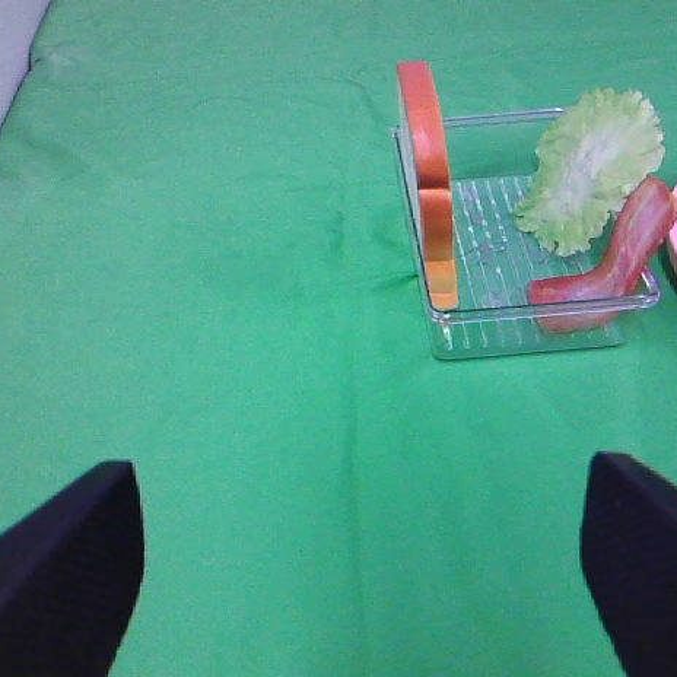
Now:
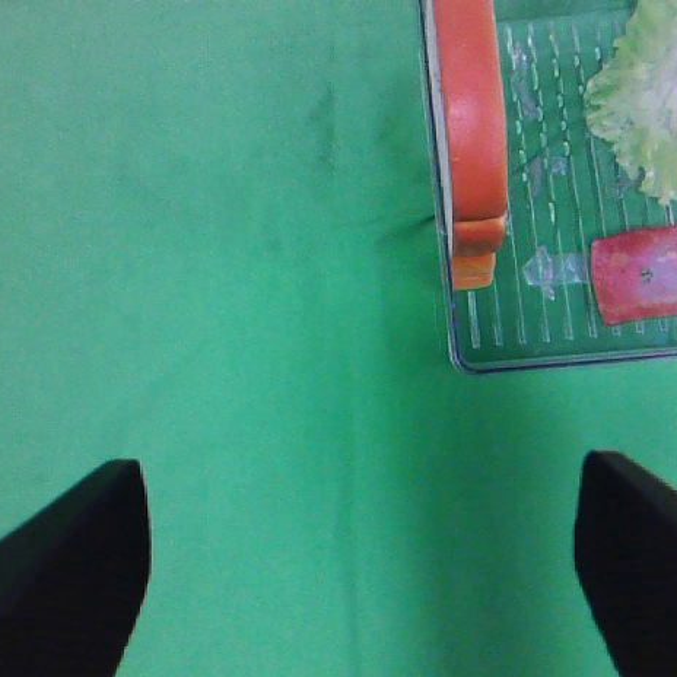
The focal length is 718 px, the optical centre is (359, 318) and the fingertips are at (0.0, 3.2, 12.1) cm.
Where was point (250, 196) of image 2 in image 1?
[283, 268]
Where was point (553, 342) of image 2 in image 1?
[508, 346]
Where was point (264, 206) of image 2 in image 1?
[293, 274]
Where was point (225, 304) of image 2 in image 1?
[262, 327]
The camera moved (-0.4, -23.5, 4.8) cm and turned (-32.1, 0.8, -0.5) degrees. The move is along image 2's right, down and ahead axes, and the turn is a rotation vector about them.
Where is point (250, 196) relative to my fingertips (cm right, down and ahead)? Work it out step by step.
Same point in image 1: (283, 268)
Lens distortion: small
Without the rotation = (283, 268) rotated by (32.1, -0.8, 0.5) degrees = (256, -207)
Shift in y = -207 - 196 = -403 px
Pixels from centre = -207 - 318 = -525 px
Depth = (focal length * move down - pixels from centre * move ahead) / shift = (718 * (-23.5) - (-525) * 4.8) / (-403) = (-16873 - (-2520)) / (-403) = -14353 / (-403) = 35.6 cm
Right of the camera = (x - centre x) * depth / focal length = (250 - 359) * 35.6 / 718 = -5.4 cm
Down from the camera = (y - centre y) * depth / focal length = (196 - 318) * 35.6 / 718 = -6.0 cm
Offset = (right, down, depth) - fingertips = (-5.4, -6.0, 35.6) - (0.0, 3.2, 12.1) = (-5.4, -9.2, 23.5) cm
Between the fingers? no
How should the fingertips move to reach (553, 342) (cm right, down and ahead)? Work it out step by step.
Same point in image 1: (508, 346)
Lens distortion: small
Without the rotation = (508, 346) rotated by (32.1, -0.8, 0.5) degrees = (521, -92)
Shift in y = -92 - 342 = -434 px
Pixels from centre = -92 - 318 = -410 px
Depth = (focal length * move down - pixels from centre * move ahead) / shift = (718 * (-23.5) - (-410) * 4.8) / (-434) = (-16873 - (-1968)) / (-434) = -14905 / (-434) = 34.3 cm
Right of the camera = (x - centre x) * depth / focal length = (553 - 359) * 34.3 / 718 = 9.3 cm
Down from the camera = (y - centre y) * depth / focal length = (342 - 318) * 34.3 / 718 = 1.1 cm
Offset = (right, down, depth) - fingertips = (9.3, 1.1, 34.3) - (0.0, 3.2, 12.1) = (9.3, -2.1, 22.2) cm
Between the fingers? no
